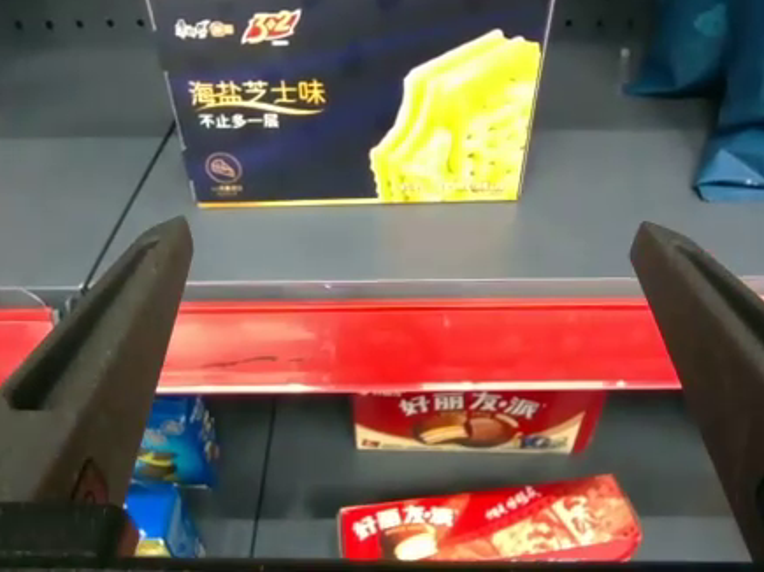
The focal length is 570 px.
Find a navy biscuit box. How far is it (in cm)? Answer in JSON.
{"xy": [352, 69], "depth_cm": 25.9}
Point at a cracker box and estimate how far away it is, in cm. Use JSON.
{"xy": [566, 520], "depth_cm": 47.2}
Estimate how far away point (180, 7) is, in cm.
24.4
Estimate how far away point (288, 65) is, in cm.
25.7
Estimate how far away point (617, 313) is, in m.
0.241
